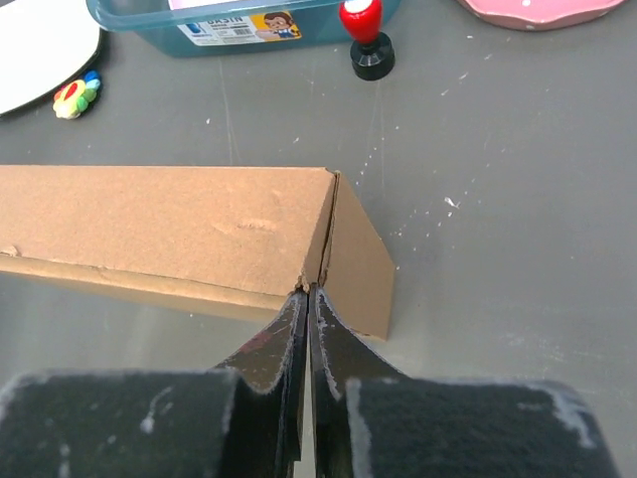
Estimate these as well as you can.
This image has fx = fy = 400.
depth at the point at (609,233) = 28 cm
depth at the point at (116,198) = 18 cm
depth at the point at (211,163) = 42 cm
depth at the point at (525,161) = 32 cm
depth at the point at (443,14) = 38 cm
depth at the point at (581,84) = 32 cm
